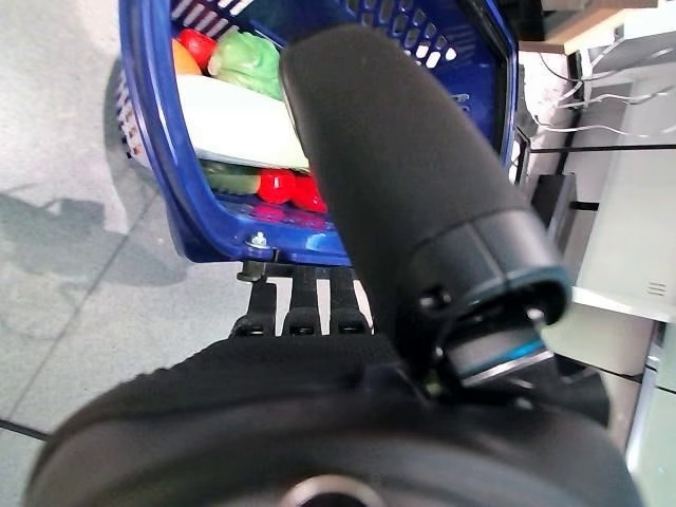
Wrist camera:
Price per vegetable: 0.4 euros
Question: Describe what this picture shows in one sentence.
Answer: A black robotic hand or gripper is held over a blue plastic basket containing colourful items that look like vegetables, with a pale tiled floor around it.

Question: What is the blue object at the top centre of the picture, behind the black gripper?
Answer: A plastic basket

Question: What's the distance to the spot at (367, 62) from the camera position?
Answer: approximately 6.6 cm

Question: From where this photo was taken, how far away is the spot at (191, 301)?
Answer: approximately 52.0 cm

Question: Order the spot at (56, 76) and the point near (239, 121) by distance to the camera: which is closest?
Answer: the point near (239, 121)

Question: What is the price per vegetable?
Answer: The price per vegetable is 0.4 euros.

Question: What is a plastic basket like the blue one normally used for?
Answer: It is normally used for holding and carrying items such as groceries.

